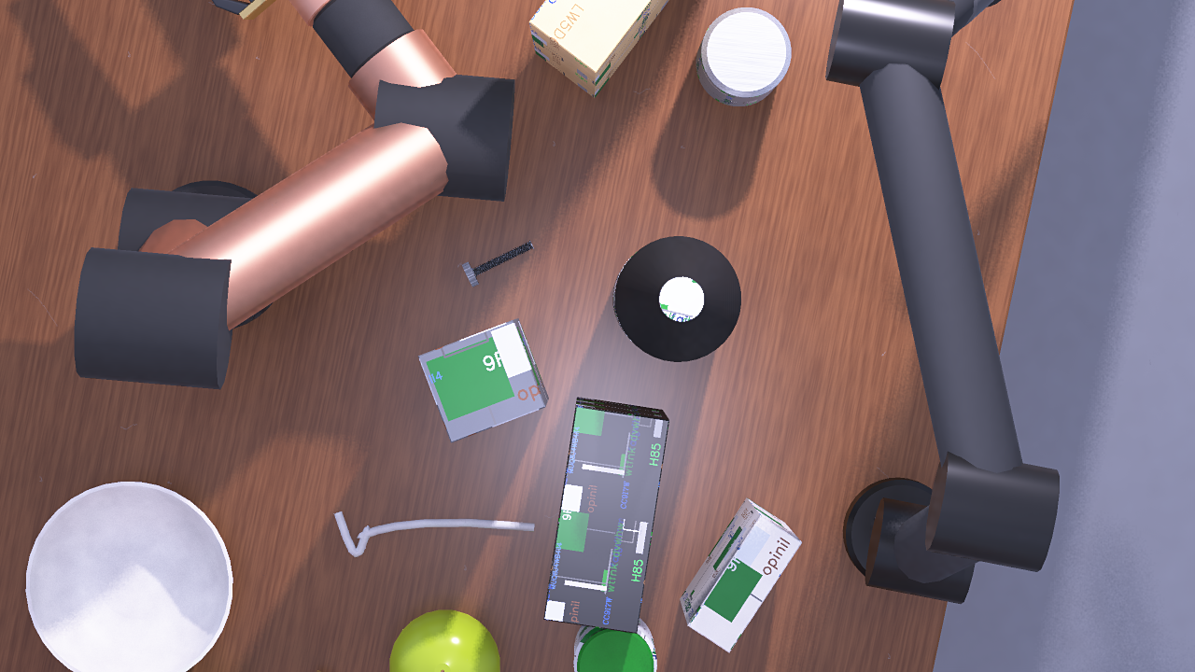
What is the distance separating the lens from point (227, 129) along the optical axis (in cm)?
242.7

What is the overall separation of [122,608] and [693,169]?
0.554 metres

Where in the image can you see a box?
[607,515]

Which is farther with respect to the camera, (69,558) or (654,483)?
(69,558)

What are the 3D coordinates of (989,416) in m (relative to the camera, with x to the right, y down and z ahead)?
(0.239, 0.049, 1.922)

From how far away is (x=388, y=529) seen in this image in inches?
95.47

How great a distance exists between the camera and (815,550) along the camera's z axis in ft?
7.981

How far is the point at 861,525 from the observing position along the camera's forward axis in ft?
7.865

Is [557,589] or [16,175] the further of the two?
[16,175]

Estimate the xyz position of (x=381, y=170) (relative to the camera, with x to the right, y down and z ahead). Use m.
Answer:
(-0.151, -0.115, 2.195)

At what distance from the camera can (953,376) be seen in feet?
6.319

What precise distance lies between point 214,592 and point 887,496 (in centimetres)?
51.9

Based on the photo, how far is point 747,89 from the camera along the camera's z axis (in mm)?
2306

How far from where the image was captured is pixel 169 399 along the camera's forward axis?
242.9 cm

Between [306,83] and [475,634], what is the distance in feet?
1.453

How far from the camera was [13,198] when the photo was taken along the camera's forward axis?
242.7 cm

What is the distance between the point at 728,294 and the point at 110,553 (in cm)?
56.3
